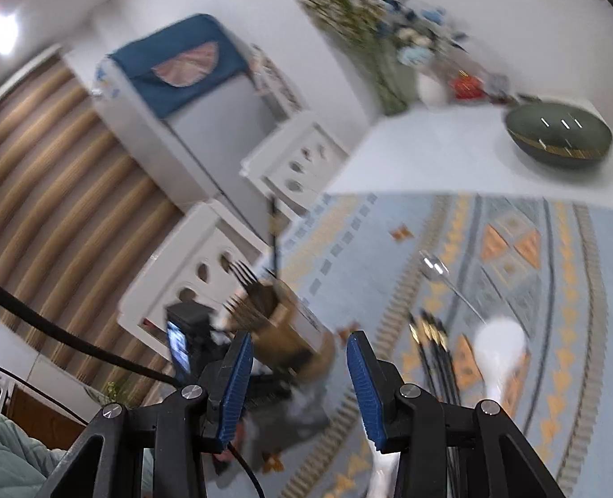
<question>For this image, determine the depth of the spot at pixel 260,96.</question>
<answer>about 1.213 metres</answer>
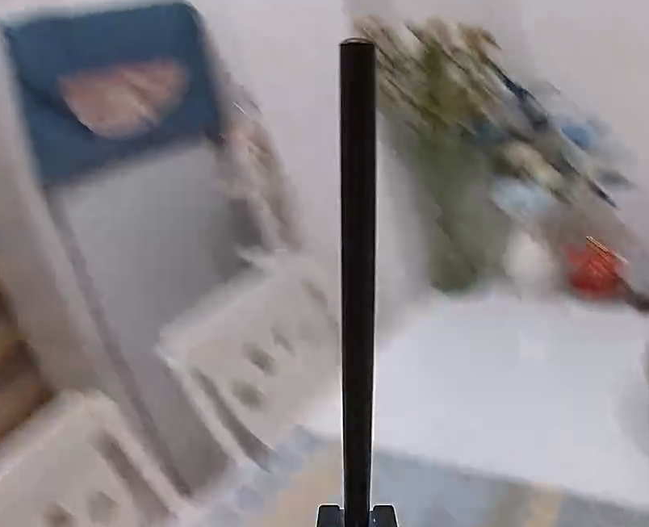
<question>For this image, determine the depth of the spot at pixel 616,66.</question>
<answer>about 0.739 metres</answer>
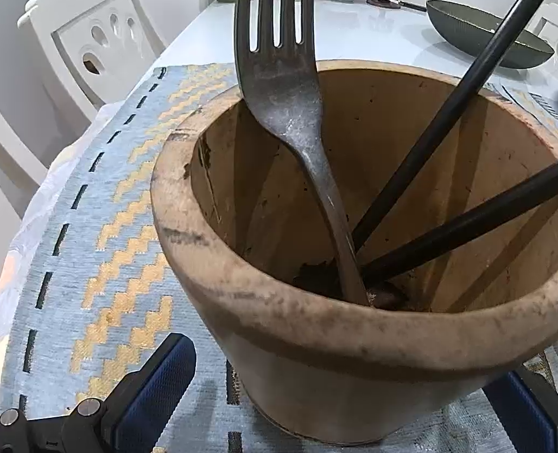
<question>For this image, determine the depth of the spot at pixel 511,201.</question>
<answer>about 0.062 metres</answer>
